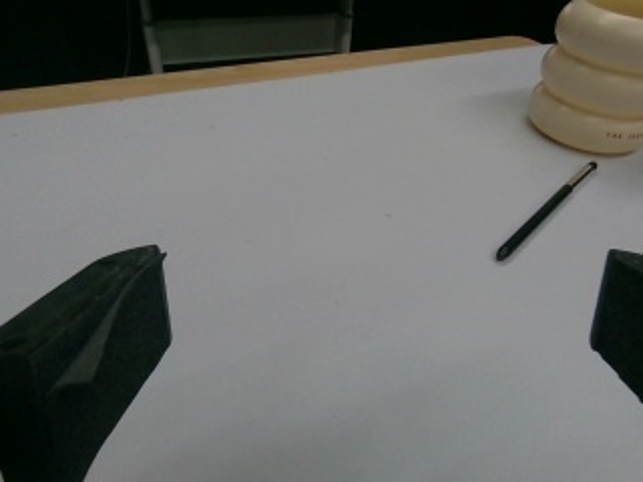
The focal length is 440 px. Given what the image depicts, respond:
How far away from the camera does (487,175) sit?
31.9cm

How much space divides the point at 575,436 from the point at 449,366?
0.185 feet

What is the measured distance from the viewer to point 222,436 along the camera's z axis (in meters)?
0.17

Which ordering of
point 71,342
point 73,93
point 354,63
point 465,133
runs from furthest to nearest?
point 354,63 > point 73,93 > point 465,133 > point 71,342

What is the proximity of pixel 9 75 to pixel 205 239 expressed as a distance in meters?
1.66

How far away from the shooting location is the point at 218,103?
1.253 ft

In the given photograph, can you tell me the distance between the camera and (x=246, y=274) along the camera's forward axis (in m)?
0.23

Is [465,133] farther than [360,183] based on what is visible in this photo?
Yes

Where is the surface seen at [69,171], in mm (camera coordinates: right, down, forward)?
(-166, -46, 292)

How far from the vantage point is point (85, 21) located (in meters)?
1.59

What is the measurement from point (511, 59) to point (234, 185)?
1.356ft

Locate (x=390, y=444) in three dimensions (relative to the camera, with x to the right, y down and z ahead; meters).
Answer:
(0.027, 0.079, 0.168)

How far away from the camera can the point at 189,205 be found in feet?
0.90

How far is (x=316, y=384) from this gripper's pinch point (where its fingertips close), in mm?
92

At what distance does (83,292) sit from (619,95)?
370 mm

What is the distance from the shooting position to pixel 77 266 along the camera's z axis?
9.01 inches

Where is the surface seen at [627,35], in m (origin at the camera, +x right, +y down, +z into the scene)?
(0.210, -0.141, 0.289)

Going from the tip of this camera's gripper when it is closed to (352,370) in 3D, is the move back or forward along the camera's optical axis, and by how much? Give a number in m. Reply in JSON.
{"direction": "forward", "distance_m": 0.079}

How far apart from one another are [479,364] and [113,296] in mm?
171

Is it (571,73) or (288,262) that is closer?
(288,262)

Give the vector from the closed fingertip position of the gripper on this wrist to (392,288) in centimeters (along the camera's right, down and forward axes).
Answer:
(2.4, 1.7, 11.7)

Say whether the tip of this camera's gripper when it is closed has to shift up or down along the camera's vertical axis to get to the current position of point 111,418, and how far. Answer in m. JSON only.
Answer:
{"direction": "down", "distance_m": 0.021}

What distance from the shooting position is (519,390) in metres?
0.19

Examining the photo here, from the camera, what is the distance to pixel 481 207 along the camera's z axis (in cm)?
28.9

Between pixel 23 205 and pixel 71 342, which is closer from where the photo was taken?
pixel 71 342

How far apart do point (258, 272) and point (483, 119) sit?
0.27 m

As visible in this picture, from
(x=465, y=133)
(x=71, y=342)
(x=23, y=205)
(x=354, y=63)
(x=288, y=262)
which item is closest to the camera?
(x=71, y=342)
